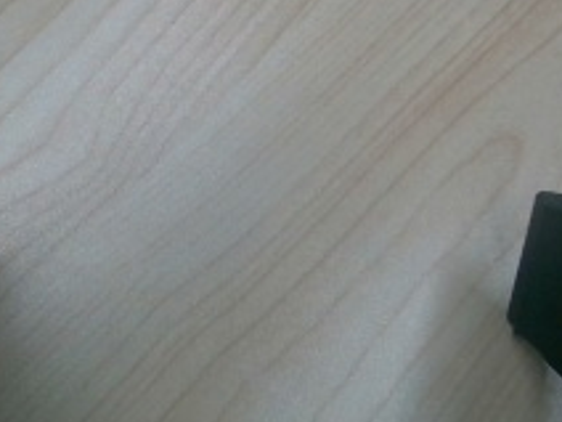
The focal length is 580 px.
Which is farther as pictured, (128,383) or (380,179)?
(380,179)

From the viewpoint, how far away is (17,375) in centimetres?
12.0

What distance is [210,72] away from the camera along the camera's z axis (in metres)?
0.153

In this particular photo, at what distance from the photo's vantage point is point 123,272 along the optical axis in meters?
0.132

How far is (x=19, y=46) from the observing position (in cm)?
14.5

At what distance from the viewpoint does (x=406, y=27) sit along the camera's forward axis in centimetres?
16.9

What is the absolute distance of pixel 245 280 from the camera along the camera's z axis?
13.7 centimetres

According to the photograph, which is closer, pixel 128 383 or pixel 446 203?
pixel 128 383

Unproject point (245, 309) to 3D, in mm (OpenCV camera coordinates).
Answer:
(-9, 23, 135)

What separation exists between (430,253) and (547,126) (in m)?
0.051

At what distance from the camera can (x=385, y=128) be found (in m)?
0.158

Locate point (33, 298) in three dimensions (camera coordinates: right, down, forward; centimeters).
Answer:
(-5.7, 2.0, 12.6)

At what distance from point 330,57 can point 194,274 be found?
2.80 inches

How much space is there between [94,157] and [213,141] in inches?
1.20

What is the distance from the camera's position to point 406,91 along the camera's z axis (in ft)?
0.533

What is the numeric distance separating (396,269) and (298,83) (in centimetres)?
5.5

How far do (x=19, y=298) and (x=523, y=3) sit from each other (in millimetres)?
161

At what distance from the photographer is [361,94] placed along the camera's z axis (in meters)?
0.160

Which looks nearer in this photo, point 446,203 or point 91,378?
point 91,378

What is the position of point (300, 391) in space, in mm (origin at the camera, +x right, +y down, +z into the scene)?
(4, 41, 132)

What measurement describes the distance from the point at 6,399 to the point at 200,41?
0.103 meters
